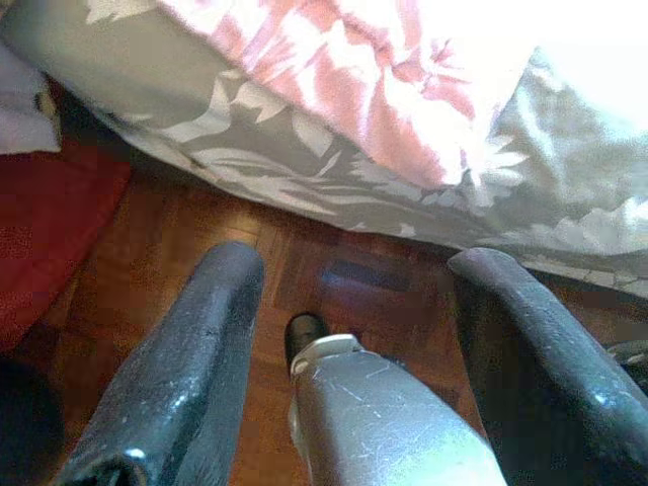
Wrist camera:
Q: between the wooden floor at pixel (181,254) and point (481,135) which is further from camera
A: the wooden floor at pixel (181,254)
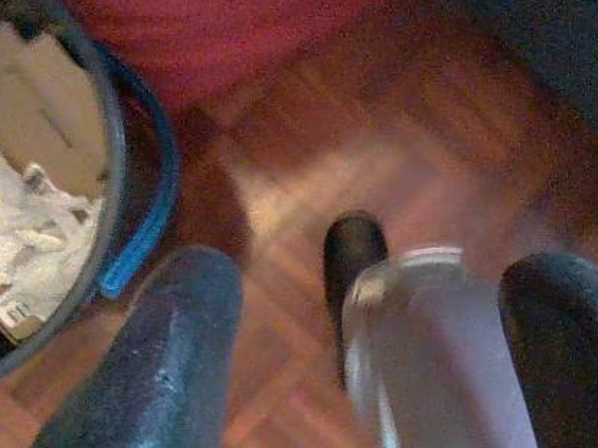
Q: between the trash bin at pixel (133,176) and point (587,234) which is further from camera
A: point (587,234)
